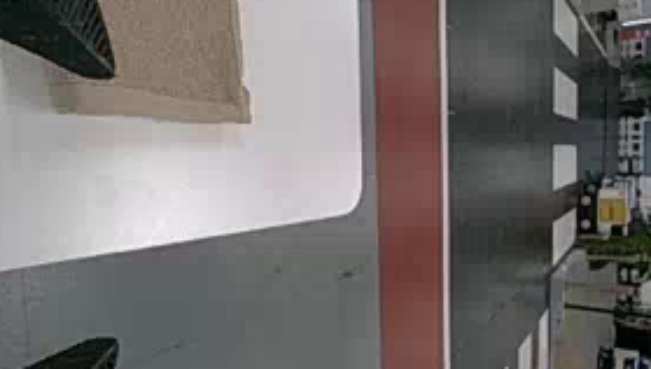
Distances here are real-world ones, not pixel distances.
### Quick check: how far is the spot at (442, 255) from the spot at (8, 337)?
247.0 centimeters

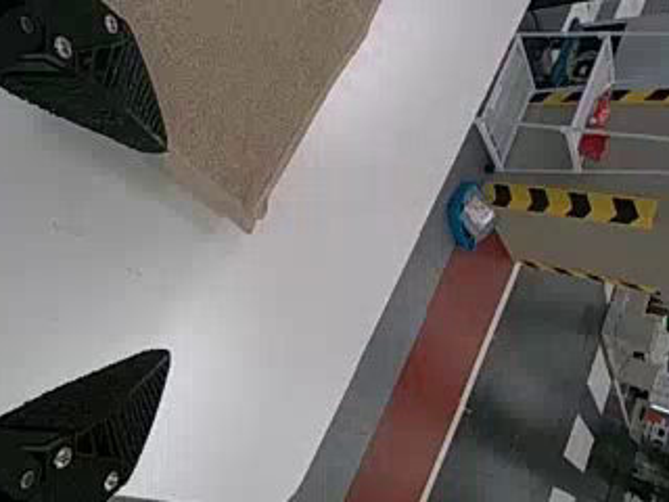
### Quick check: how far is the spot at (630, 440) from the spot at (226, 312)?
1282.0 centimeters

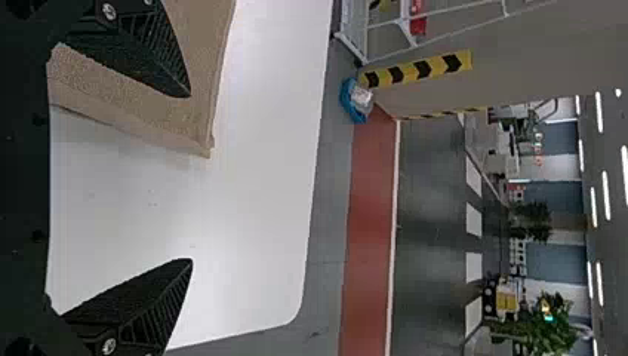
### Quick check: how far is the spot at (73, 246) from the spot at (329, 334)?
202.6 centimeters

